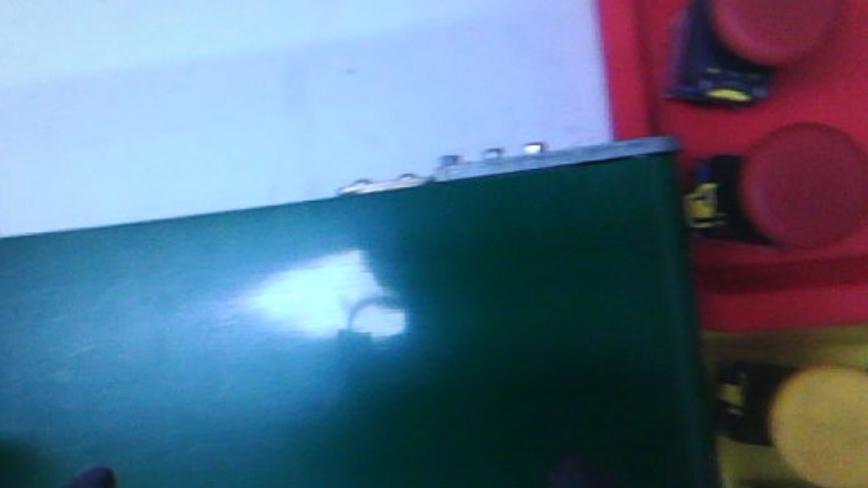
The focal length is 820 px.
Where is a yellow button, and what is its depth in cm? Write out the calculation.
Pixel: (818, 420)
Opposite edges: (818, 368), (818, 483)
Apparent size = 483 - 368 = 115 px
Actual size: about 3.5 cm
Distance = focal length * actual size / apparent size = 820 * 3.5 / 115 = 25.0 cm
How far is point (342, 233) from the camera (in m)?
0.275
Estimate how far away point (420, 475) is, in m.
0.275
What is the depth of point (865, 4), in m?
0.320
